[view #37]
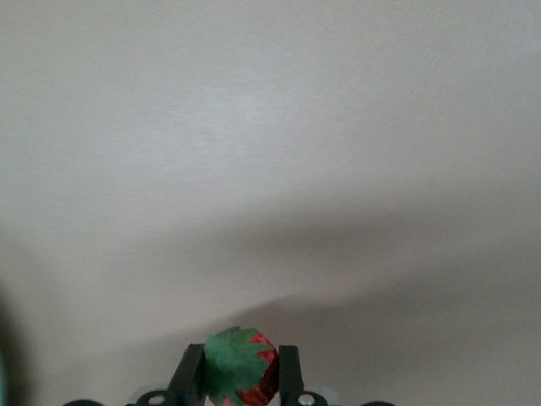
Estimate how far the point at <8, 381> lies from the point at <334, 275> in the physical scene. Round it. 20 centimeters
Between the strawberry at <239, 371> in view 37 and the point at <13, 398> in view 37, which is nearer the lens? The strawberry at <239, 371> in view 37
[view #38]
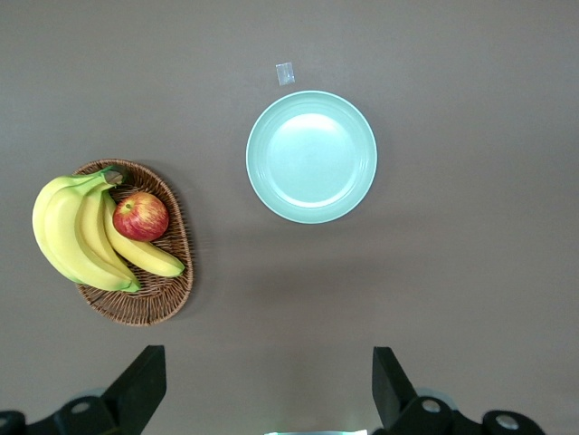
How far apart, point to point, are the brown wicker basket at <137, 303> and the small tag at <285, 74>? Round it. 45 centimeters
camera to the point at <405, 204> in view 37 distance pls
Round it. 22 centimeters
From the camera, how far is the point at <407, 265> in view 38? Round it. 58 centimeters
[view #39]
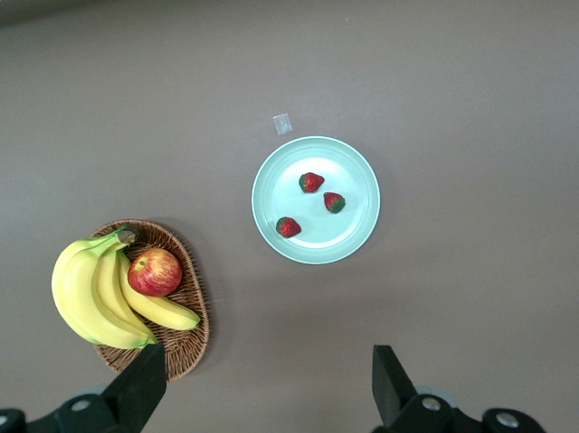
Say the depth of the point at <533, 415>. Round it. 57 centimeters
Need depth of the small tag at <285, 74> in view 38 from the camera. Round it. 52 centimeters
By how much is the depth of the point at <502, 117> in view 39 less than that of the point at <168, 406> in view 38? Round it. 13 centimeters
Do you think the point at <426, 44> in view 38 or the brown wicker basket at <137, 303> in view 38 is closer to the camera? The point at <426, 44> in view 38
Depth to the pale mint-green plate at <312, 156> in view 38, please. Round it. 54 centimeters
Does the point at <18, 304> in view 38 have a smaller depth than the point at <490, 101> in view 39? No
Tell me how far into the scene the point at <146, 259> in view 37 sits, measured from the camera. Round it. 22 centimeters
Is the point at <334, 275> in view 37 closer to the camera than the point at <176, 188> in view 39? Yes
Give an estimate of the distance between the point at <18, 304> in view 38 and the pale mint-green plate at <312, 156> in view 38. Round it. 58 centimeters
